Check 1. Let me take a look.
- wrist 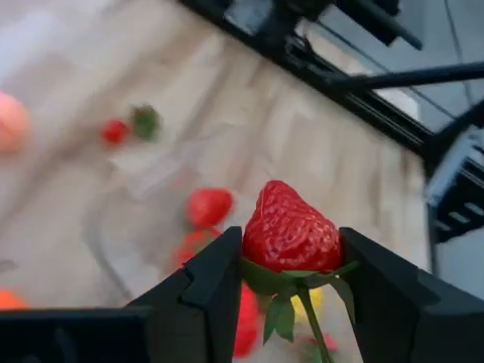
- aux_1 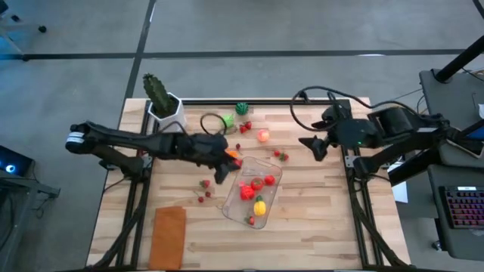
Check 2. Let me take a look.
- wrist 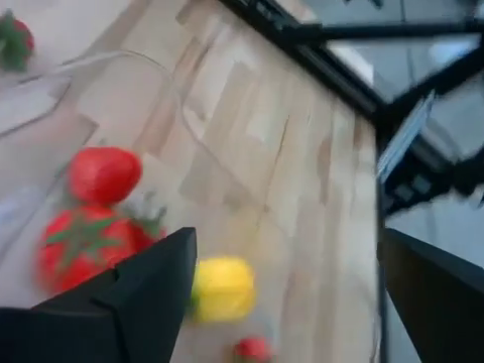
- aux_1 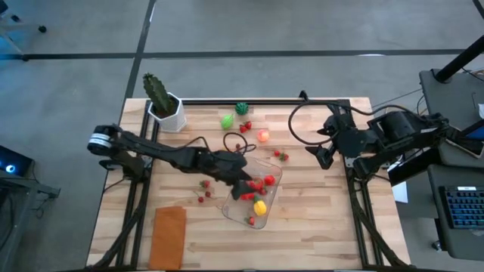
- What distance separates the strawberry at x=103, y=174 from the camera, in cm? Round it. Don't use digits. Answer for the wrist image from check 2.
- twenty-three centimetres
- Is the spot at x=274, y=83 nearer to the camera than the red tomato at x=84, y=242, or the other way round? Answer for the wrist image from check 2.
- the red tomato at x=84, y=242
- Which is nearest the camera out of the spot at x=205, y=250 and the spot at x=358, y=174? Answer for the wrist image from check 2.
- the spot at x=205, y=250
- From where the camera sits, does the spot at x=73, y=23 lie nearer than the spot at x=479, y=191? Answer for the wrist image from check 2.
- yes
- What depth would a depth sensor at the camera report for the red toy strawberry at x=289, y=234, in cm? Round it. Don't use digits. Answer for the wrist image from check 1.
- nine centimetres
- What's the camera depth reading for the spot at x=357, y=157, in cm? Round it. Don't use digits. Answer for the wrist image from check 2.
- fifty centimetres
